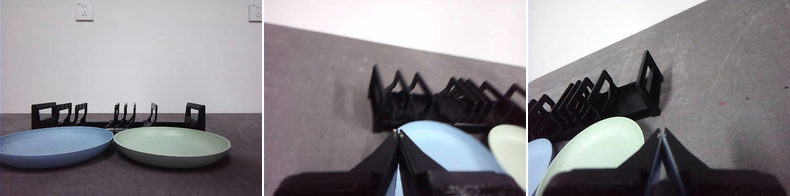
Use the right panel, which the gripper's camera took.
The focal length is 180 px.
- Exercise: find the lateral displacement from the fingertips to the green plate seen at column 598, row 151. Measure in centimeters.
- left by 10.6 centimeters
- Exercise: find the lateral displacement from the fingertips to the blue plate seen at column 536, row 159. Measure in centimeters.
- left by 27.2 centimeters
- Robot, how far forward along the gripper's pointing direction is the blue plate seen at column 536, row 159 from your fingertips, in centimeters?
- 21.1 centimeters
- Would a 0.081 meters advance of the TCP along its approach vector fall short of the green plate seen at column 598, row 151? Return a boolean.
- true
